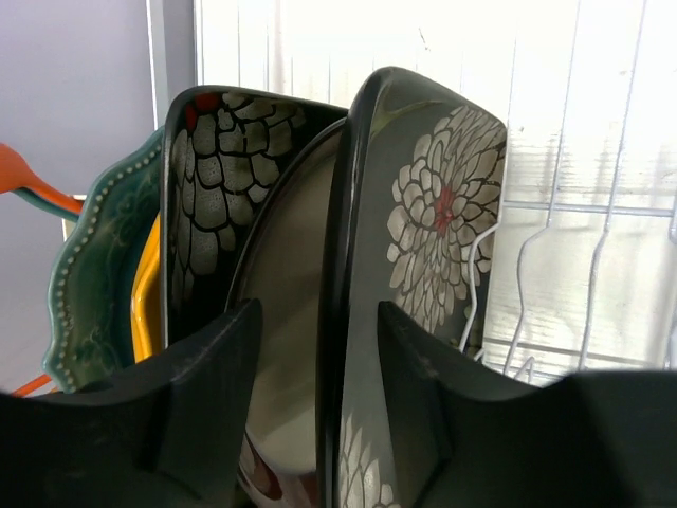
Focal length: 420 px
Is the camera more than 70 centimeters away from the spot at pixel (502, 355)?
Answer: No
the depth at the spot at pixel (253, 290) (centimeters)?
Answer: 15.1
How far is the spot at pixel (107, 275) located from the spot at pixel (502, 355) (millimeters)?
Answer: 260
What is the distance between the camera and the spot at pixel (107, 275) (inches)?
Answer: 7.3
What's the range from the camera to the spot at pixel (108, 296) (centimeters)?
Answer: 18.9
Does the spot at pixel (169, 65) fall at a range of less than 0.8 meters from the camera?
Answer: Yes
